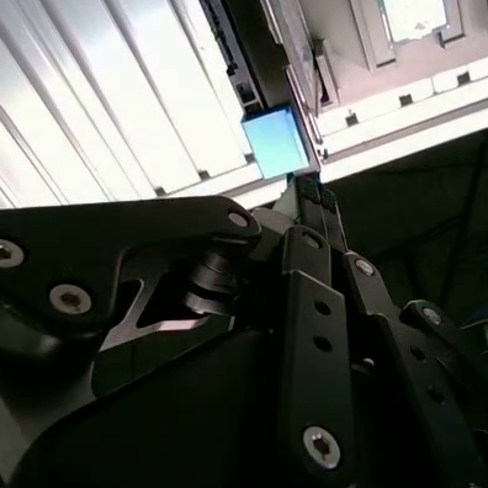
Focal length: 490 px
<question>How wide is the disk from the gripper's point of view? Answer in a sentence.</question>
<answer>The width of the disk is 20 mm.</answer>
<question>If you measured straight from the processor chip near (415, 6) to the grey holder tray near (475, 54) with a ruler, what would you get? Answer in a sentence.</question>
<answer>The processor chip and the grey holder tray sit about 55 mm from each other.</answer>
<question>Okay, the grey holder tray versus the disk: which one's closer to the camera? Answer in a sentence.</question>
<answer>Comparing how far the grey holder tray and the disk are from the camera, the nearer is the disk.</answer>
